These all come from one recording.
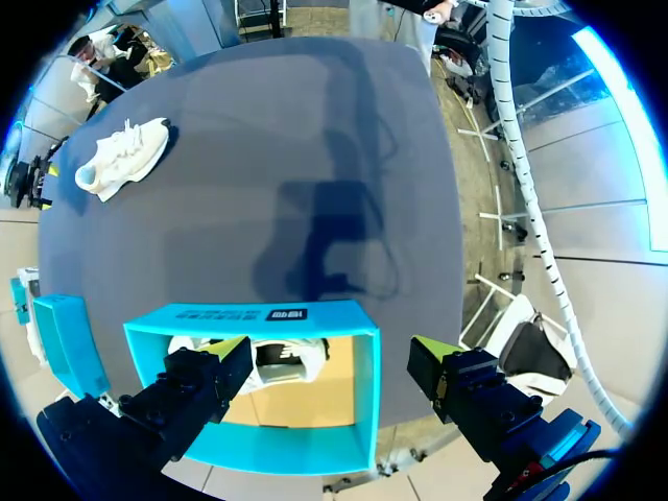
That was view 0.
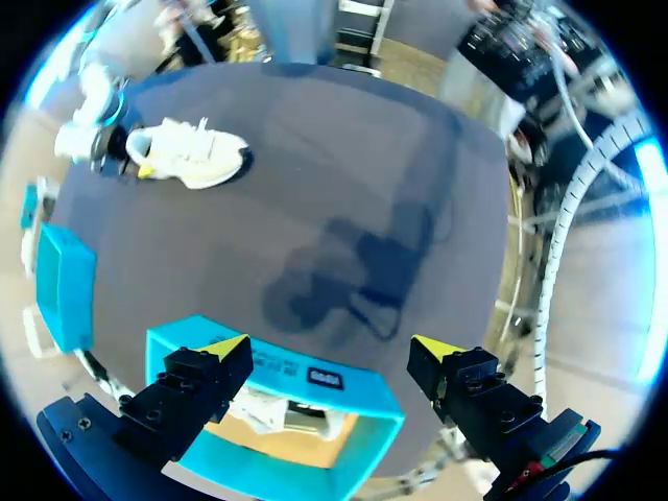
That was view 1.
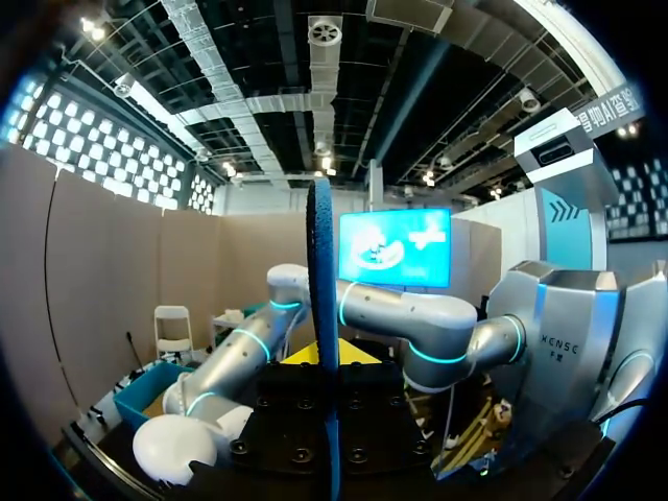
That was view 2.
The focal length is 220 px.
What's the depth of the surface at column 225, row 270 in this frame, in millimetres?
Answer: About 2615 millimeters
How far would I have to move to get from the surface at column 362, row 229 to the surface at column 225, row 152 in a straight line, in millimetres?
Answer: About 6360 millimeters
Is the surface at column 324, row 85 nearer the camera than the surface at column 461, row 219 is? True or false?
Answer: False
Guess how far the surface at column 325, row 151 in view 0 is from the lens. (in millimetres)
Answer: About 367 millimeters
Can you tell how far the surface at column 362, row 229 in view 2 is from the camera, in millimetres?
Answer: About 1994 millimeters
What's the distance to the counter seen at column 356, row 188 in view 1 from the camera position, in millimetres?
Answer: About 387 millimeters
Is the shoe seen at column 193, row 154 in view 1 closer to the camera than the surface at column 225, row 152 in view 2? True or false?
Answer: True
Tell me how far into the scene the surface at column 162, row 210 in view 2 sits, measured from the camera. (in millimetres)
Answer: About 1951 millimeters
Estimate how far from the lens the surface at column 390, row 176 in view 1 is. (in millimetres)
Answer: About 392 millimeters
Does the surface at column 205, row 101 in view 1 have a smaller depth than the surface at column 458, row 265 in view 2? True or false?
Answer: True
